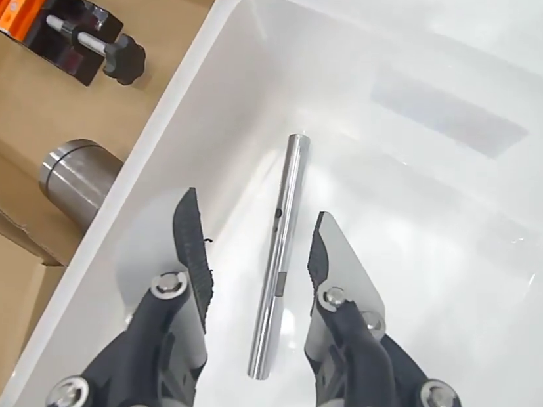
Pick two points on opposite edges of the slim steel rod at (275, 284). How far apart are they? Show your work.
True size: about 15.7 cm
Opposite edges: (258, 379), (302, 134)
Apparent size = sqrt((302 - 258)^2 + (379 - 134)^2) = 249 px
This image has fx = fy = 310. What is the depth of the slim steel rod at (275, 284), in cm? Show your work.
Depth = focal length * true size / apparent size = 310 * 15.7 / 249 = 19.5 cm
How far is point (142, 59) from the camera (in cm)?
22.9
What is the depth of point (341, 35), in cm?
13.3
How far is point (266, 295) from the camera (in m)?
0.197
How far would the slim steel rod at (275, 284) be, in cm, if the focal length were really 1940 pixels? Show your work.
Depth = focal length * true size / apparent size = 1940 * 15.7 / 249 = 122.3 cm
